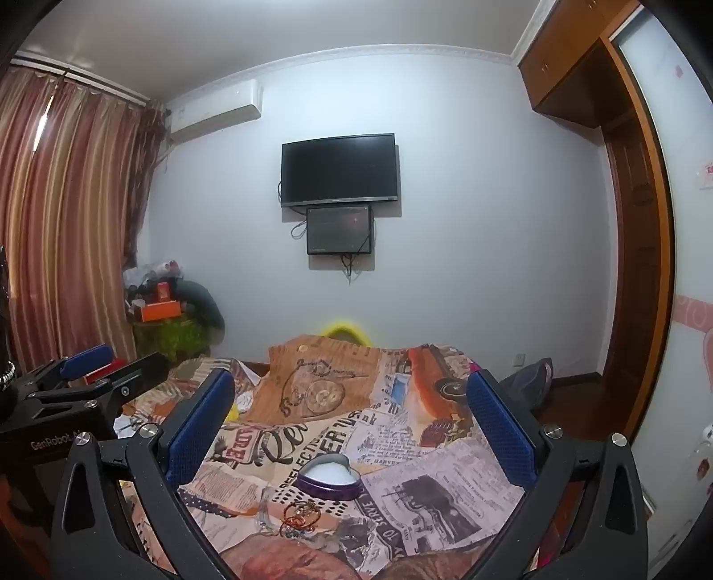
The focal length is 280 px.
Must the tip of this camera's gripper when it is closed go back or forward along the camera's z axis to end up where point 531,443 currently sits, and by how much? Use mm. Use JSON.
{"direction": "back", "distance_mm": 66}

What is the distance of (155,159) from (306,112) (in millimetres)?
1437

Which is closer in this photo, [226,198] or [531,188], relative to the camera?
[531,188]

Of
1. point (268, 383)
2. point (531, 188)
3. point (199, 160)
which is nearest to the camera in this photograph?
point (268, 383)

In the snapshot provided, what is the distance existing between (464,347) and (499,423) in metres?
1.76

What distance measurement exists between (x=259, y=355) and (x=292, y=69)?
2203 millimetres

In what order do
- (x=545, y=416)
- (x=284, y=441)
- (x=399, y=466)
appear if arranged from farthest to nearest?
(x=545, y=416), (x=284, y=441), (x=399, y=466)

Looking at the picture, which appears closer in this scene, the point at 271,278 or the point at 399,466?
the point at 399,466

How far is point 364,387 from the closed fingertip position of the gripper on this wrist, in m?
0.73

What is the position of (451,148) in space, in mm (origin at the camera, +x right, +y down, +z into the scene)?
(668, -933, 1494)

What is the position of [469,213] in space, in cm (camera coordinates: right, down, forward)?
(75.8, -50.7, 153.9)

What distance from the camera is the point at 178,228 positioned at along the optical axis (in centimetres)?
187.7

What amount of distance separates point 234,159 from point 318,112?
0.70 meters

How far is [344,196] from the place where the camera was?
158.2cm

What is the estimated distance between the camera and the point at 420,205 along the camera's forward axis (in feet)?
5.20

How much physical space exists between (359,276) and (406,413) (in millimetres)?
1123

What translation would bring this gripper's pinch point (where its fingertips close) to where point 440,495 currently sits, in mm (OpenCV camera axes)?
(147, 279, 203)

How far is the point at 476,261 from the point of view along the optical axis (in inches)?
61.95

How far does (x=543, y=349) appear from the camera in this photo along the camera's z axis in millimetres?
1570

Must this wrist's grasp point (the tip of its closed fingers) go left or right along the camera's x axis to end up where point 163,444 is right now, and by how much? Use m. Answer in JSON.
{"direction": "left", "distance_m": 0.058}

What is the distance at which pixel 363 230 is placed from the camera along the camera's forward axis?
1593 mm

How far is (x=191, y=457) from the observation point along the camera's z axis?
0.231ft

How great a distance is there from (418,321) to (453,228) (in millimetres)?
624

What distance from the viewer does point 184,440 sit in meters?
0.07

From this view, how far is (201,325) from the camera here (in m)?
1.82

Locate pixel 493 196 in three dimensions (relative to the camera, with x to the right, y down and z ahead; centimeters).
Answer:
(93.2, -62.4, 149.3)

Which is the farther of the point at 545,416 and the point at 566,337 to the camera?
the point at 566,337
